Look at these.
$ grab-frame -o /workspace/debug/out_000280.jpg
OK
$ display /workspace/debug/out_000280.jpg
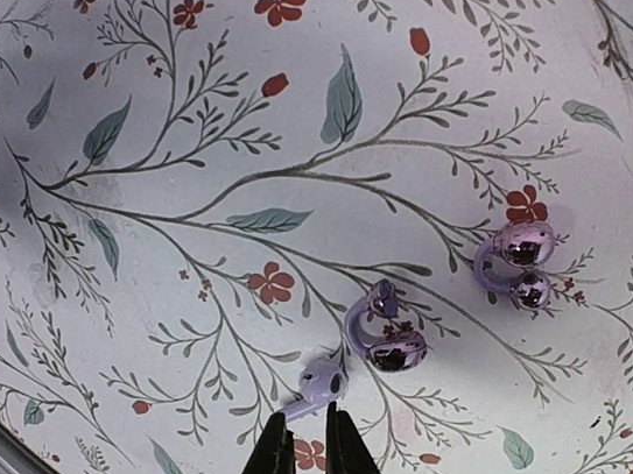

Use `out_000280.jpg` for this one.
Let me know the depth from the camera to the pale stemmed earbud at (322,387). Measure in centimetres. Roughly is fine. around 13 cm
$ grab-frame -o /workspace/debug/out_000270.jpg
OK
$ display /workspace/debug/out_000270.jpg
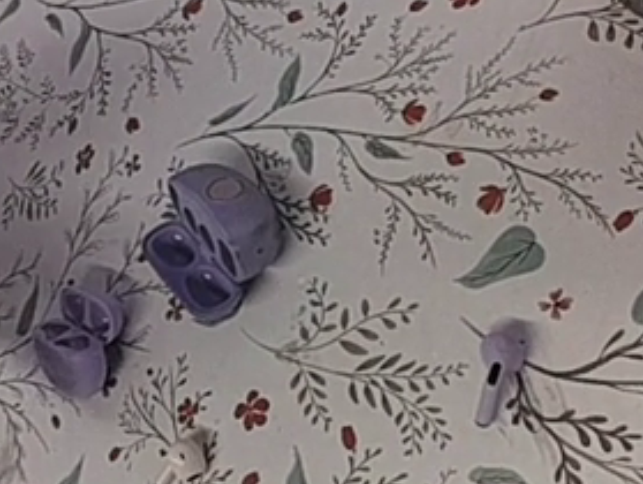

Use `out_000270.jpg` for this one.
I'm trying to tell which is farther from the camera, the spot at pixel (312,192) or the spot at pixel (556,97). the spot at pixel (312,192)
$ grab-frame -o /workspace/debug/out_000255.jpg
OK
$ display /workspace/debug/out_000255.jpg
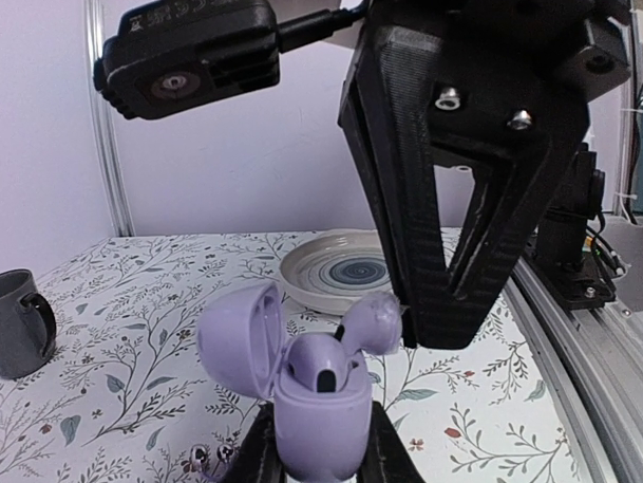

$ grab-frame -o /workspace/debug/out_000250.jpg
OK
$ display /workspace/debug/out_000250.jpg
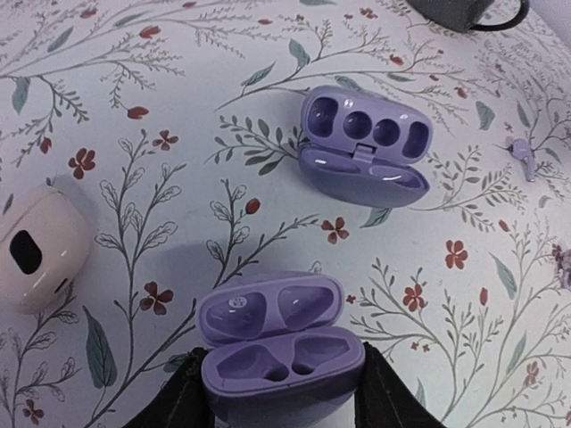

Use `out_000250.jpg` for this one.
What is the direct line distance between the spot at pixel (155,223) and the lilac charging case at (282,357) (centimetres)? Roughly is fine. around 8 cm
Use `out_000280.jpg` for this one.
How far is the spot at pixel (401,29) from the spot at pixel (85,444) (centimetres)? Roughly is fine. around 24 cm
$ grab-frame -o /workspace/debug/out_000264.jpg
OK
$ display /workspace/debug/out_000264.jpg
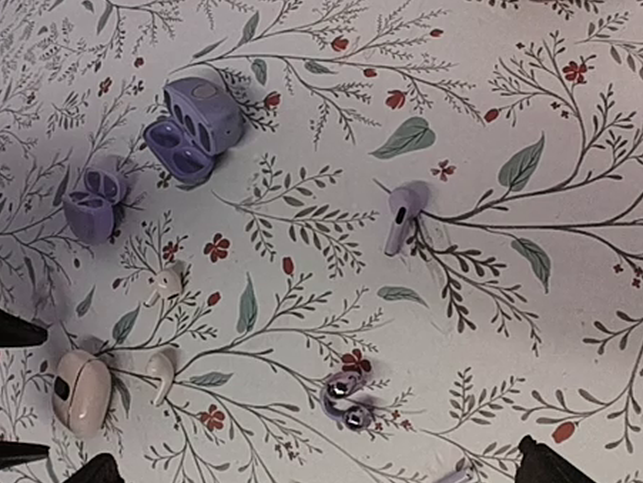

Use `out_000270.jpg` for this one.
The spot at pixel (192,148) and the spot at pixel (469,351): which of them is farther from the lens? the spot at pixel (192,148)
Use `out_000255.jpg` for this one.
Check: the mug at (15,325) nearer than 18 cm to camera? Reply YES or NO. NO
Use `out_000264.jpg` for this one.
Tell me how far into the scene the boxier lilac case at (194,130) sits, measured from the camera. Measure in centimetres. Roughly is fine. around 27 cm
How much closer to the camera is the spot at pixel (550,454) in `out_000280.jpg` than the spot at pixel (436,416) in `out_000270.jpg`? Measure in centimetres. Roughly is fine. 15 cm
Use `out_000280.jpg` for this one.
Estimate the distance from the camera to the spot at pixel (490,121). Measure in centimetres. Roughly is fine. around 11 cm
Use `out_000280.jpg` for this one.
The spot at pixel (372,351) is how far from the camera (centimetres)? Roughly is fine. around 12 cm
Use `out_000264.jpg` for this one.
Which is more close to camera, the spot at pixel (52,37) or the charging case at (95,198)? the charging case at (95,198)
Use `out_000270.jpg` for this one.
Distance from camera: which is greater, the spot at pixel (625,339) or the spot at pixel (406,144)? the spot at pixel (406,144)
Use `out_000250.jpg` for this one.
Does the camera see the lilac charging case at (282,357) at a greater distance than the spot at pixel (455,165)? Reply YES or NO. NO
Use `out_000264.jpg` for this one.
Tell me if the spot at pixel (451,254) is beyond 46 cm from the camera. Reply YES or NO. NO
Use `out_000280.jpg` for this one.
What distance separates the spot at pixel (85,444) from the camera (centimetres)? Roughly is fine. around 17 cm
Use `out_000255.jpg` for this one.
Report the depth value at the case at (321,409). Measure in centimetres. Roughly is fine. around 6 cm
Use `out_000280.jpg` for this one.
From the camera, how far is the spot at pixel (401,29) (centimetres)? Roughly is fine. around 11 cm
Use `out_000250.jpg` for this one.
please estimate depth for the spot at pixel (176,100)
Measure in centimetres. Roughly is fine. around 15 cm
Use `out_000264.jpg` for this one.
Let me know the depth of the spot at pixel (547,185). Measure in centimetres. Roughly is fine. around 21 cm
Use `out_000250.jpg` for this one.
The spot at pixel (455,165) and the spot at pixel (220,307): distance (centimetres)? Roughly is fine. around 15 cm
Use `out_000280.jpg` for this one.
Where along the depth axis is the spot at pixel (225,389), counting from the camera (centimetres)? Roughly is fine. around 15 cm
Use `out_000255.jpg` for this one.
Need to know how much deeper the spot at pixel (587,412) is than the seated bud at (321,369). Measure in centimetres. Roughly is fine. around 14 cm
